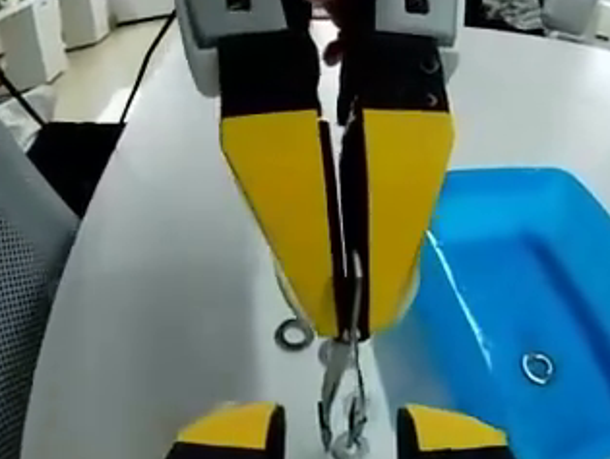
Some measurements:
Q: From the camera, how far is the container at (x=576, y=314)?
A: 197 mm
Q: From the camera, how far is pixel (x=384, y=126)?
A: 83 mm
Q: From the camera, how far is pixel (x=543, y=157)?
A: 335 mm
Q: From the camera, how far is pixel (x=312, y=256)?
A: 80 mm
